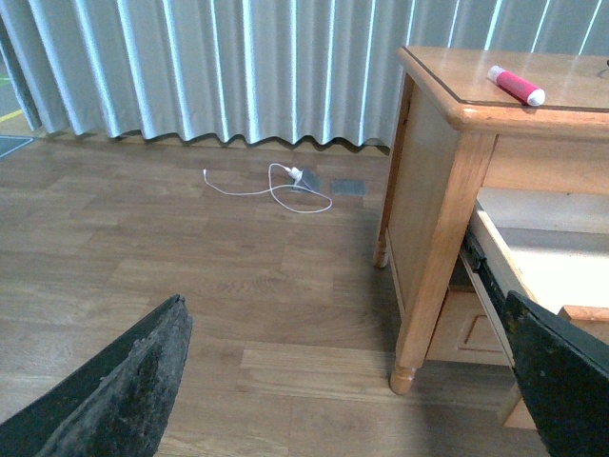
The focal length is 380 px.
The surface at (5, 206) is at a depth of 1.15 m.
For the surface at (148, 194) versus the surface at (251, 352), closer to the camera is the surface at (251, 352).
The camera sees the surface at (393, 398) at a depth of 0.66 m.
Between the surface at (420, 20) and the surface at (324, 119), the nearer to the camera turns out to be the surface at (420, 20).
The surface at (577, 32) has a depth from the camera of 1.30 m.
